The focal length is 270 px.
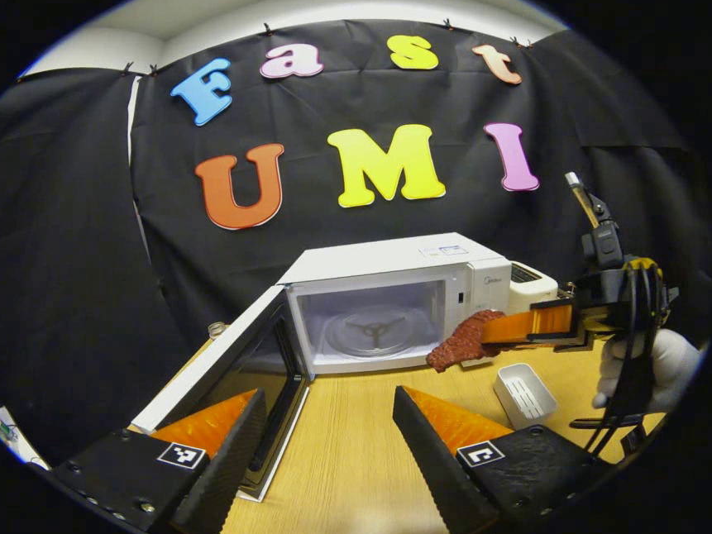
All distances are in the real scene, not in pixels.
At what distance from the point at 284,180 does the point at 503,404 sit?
0.827 meters

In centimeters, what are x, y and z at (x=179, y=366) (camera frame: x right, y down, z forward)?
(-64.9, 41.4, 75.1)

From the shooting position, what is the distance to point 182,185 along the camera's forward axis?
2.266 ft

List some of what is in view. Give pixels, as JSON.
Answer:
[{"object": "meat", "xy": [465, 340]}]

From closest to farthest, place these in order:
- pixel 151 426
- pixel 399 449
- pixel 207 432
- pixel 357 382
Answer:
pixel 207 432, pixel 151 426, pixel 399 449, pixel 357 382

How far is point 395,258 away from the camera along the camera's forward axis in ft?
1.519

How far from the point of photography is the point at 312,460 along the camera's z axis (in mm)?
284

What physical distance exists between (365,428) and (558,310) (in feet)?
1.115

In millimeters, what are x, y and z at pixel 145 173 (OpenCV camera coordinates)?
(-712, -386, 645)

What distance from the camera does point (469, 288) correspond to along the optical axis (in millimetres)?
398

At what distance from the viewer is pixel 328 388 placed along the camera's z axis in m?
0.450

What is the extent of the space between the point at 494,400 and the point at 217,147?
1032mm

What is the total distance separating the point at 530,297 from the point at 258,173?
0.801 m

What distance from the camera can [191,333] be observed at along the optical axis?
32.08 inches

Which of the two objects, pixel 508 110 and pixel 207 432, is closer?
pixel 207 432

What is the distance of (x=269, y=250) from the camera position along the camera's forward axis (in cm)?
77.7

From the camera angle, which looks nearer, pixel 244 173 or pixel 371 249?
pixel 371 249

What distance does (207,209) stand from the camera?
0.724 meters
